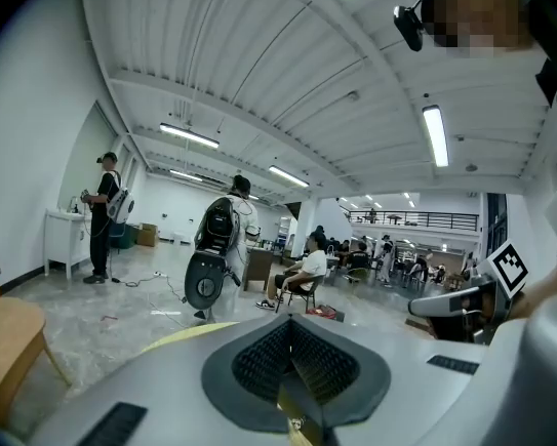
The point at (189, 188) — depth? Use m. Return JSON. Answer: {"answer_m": 5.01}
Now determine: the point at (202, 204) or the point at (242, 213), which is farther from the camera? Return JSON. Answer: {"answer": "point at (202, 204)"}
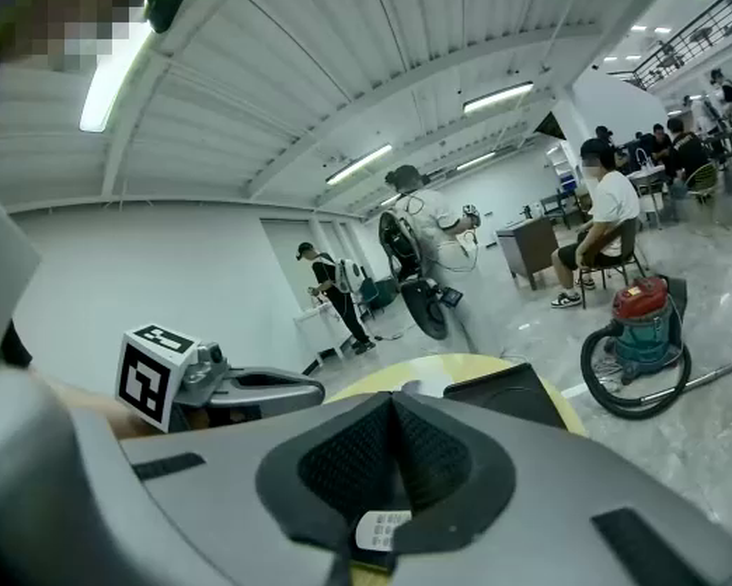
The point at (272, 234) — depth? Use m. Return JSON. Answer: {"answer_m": 3.39}
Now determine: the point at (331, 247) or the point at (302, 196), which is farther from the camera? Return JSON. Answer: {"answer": "point at (331, 247)"}
